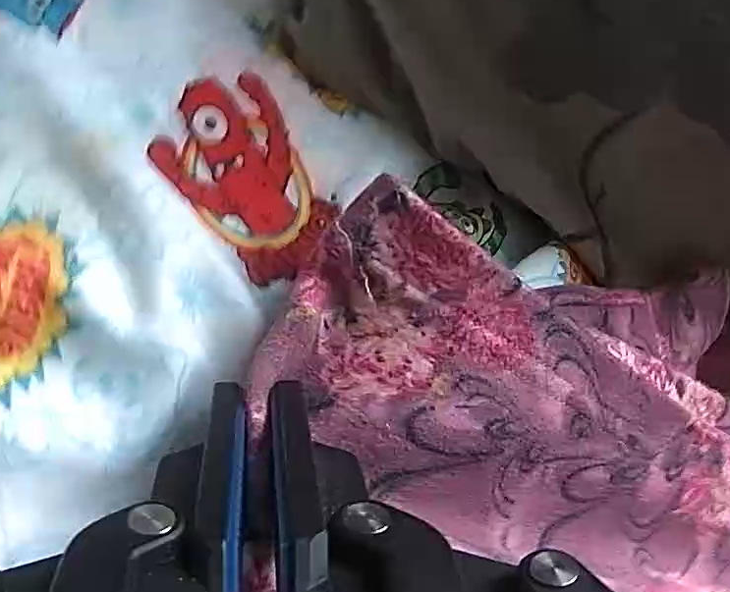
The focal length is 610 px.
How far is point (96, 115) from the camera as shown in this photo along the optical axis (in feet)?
0.426

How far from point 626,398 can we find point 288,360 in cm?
8.8

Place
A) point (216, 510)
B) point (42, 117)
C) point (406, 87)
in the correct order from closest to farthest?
point (216, 510) → point (42, 117) → point (406, 87)

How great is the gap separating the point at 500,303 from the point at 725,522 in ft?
0.325

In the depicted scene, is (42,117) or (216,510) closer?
(216,510)

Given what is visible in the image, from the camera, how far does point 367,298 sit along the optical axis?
137 mm

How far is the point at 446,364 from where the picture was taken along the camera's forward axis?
0.137 metres

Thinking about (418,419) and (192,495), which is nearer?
(192,495)

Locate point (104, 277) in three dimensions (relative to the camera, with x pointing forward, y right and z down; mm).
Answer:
(118, -54, -4)

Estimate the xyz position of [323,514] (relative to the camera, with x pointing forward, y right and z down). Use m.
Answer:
(0.082, -0.005, 0.031)

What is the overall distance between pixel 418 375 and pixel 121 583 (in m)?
0.084

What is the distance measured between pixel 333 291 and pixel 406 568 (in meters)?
0.074

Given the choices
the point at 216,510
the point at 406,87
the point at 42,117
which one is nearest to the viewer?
the point at 216,510

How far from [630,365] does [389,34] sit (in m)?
0.122

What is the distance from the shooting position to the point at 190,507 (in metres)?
0.082

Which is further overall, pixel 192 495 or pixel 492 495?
pixel 492 495

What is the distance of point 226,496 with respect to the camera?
83 millimetres

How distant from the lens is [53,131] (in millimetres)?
125

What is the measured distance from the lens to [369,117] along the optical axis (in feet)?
0.607

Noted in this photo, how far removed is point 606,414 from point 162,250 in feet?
0.372

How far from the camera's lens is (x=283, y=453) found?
0.094m

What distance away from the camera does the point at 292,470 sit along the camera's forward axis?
90mm

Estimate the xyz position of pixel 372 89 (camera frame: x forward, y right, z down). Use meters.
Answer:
(0.184, 0.004, -0.065)
